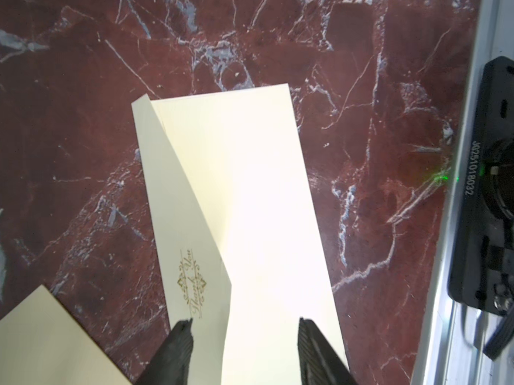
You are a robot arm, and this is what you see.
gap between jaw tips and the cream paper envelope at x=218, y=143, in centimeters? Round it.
11cm.
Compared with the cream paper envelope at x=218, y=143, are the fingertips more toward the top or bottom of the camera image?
Bottom.
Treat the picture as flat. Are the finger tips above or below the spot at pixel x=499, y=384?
Above.
